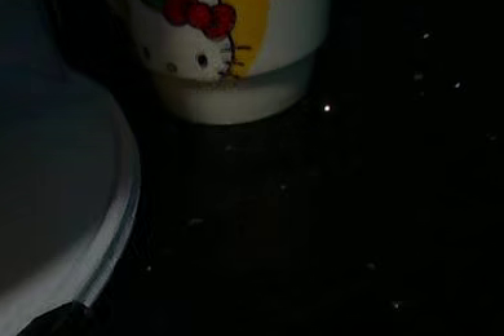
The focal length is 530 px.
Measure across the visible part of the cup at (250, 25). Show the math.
Physical size ~ 7.7 cm
Edges: (129, 25), (327, 25)
Size in the image = 327 - 129 = 198 px
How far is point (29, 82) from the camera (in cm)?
18.8
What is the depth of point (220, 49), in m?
0.194
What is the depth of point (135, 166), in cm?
15.1
